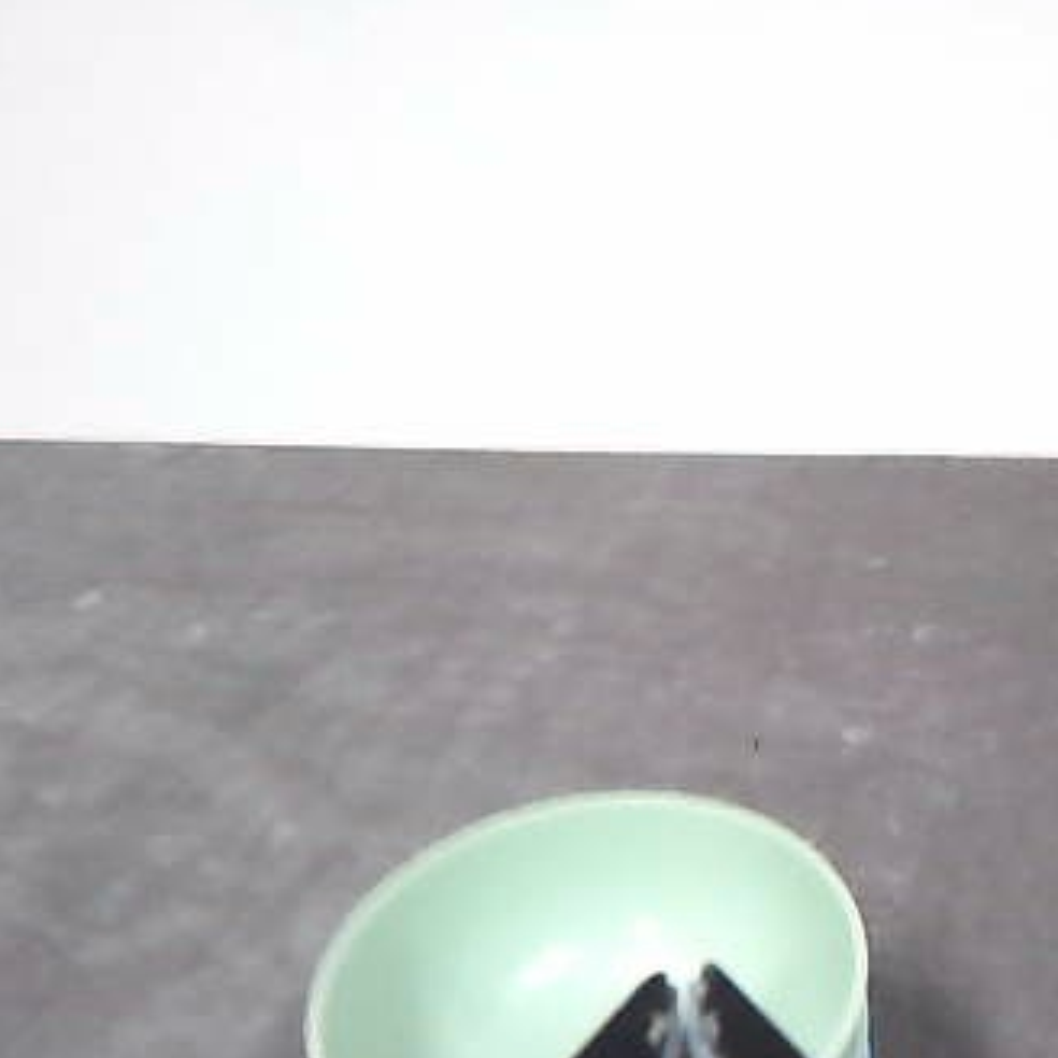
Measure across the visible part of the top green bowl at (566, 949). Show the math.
Actual span ≈ 13.4 cm
Opposite edges: (307, 1053), (858, 916)
Apparent span = √((858 - 307)² + (1053 - 916)²) = 568 px
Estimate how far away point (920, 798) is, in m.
0.541
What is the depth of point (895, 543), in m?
0.717
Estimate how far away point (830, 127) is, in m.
0.720
